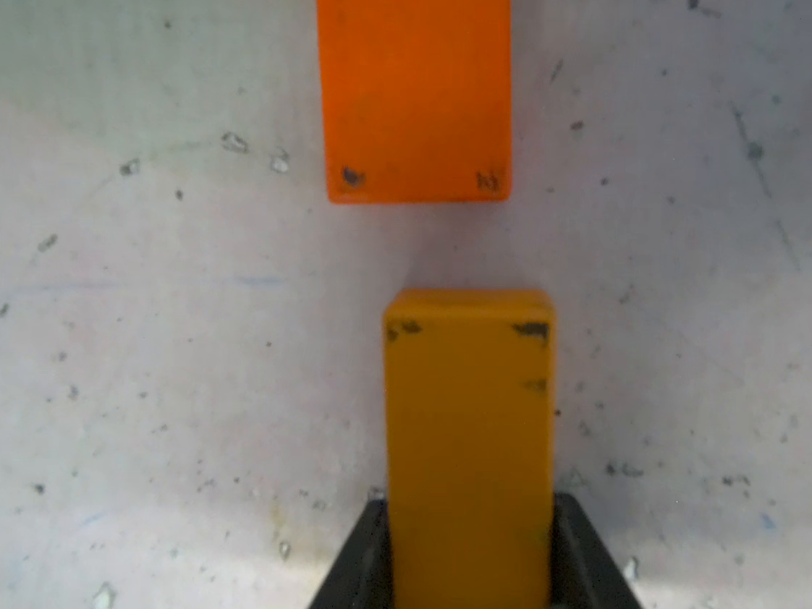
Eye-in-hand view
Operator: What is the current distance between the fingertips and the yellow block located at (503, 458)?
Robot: Around 1.0 in to the yellow block located at (503, 458).
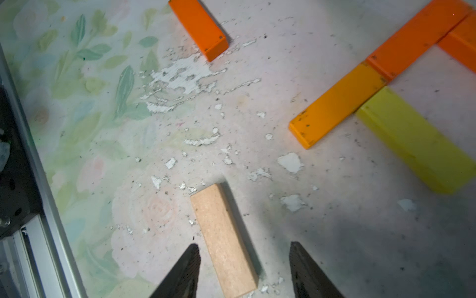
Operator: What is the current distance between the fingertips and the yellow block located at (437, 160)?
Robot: Around 6.5 in to the yellow block located at (437, 160).
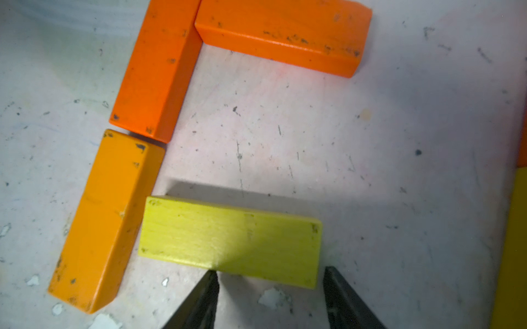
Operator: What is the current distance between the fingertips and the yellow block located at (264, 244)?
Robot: Around 0.8 in to the yellow block located at (264, 244).
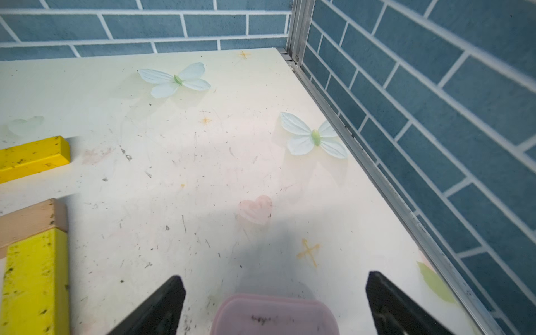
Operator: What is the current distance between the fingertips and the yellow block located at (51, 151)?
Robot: Around 10.3 in to the yellow block located at (51, 151).
